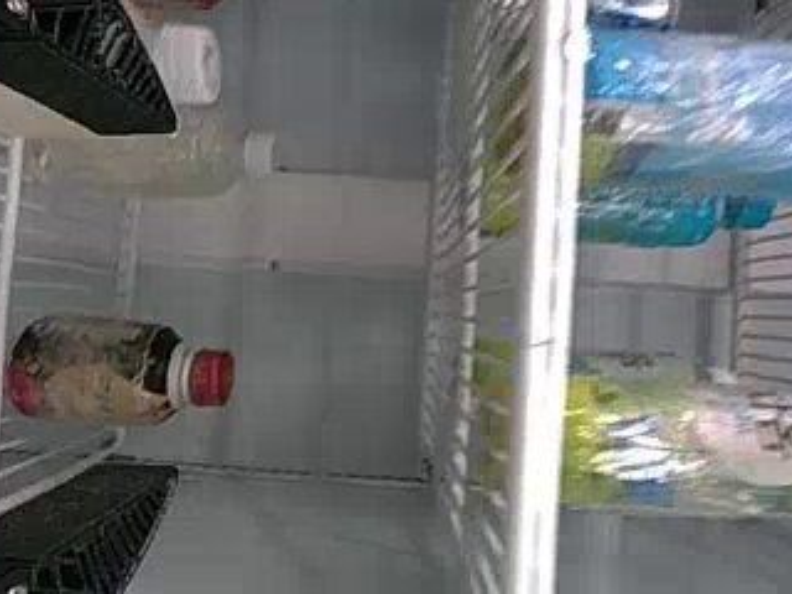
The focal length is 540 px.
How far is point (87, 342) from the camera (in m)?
0.33
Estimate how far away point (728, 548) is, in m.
0.37
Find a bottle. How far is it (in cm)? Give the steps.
Position in the image: (100, 370)
Opposite edges: (8, 371), (231, 371)
Apparent size = 231 − 8 = 223 px
Real size ≈ 13.1 cm
Depth = focal length × real size ÷ apparent size = 540 × 13.1 ÷ 223 = 31.7 cm
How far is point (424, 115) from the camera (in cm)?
50.6
